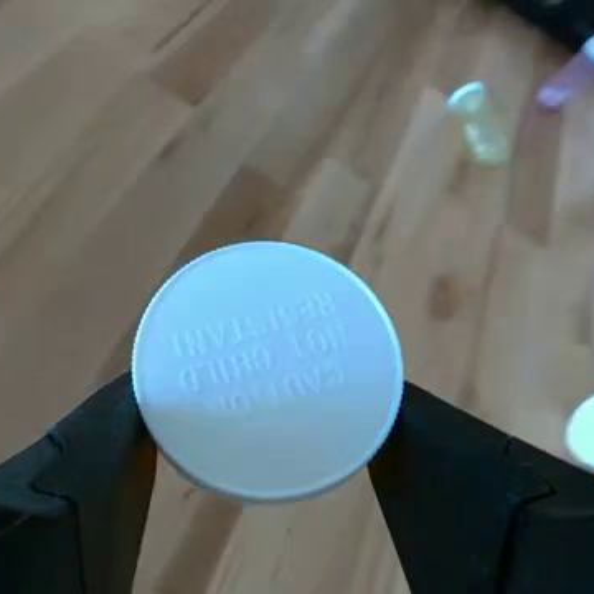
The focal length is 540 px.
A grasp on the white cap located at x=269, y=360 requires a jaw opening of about 0.044 m.
